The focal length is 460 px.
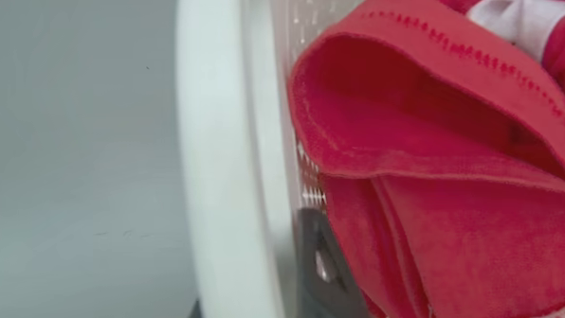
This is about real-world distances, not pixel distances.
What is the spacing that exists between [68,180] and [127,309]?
11.3cm

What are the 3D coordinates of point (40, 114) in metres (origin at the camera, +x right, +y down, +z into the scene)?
(-0.194, -0.036, 0.372)

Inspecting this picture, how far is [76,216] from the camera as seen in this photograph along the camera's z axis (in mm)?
361

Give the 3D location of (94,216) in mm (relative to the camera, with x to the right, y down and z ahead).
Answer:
(-148, 45, 361)

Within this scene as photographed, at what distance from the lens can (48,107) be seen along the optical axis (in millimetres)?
373

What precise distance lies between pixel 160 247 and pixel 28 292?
11.1 cm

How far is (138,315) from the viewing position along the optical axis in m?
0.35

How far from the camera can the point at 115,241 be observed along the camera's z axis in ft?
1.18

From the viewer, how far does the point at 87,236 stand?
0.36 meters

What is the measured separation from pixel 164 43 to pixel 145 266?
0.18m

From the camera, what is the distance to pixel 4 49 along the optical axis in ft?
1.24

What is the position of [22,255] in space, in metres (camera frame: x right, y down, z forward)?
(-0.206, 0.076, 0.356)

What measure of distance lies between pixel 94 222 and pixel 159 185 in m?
0.06

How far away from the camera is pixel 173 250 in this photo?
0.36 m

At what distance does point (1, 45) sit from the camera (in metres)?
0.38

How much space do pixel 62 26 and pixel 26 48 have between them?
0.03m

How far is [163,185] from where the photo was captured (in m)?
0.36

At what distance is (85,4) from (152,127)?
114 mm
